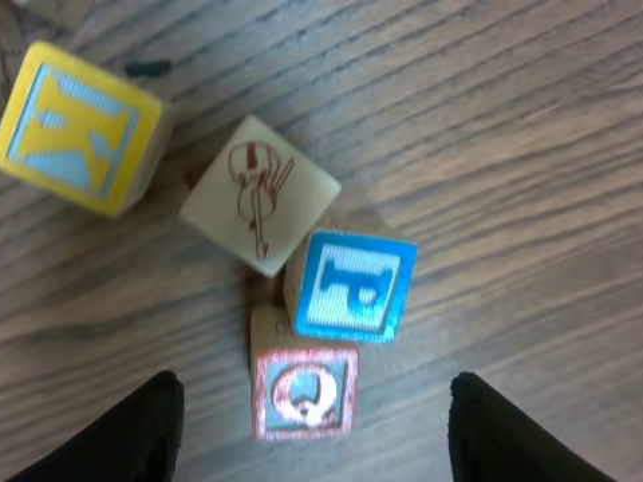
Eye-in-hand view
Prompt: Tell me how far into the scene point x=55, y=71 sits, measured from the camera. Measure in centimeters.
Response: approximately 9 centimeters

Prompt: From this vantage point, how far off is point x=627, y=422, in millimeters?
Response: approximately 191 millimeters

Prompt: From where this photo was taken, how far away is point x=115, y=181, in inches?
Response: approximately 4 inches

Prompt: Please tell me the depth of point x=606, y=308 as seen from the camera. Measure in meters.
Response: approximately 0.17 meters

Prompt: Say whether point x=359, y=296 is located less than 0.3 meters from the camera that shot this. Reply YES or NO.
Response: YES

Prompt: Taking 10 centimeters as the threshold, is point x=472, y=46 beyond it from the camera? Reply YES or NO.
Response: YES

